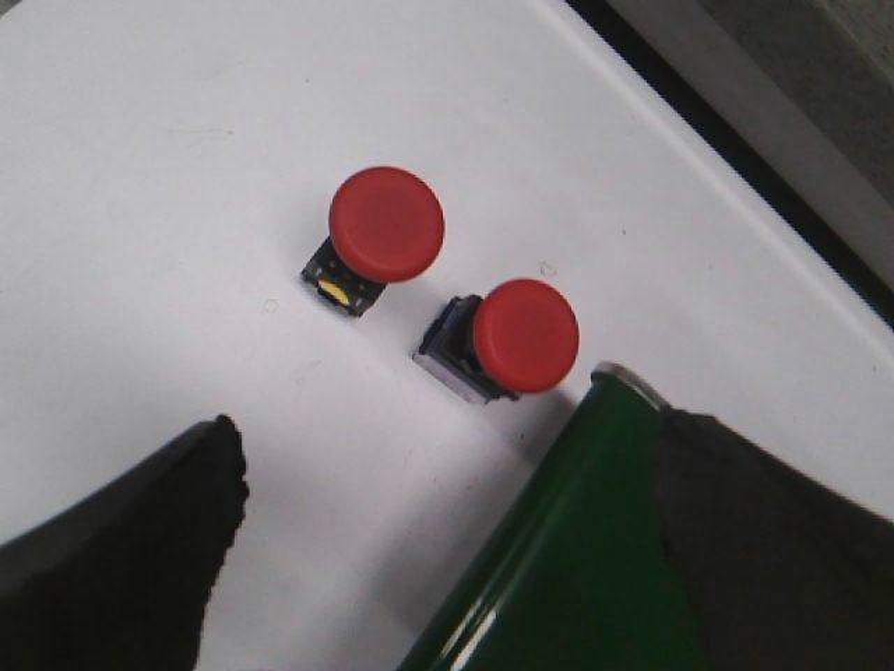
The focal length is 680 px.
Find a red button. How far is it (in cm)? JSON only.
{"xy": [386, 217], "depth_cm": 22.4}
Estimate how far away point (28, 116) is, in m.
0.265
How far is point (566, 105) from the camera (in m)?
0.344
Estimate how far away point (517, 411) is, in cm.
30.8
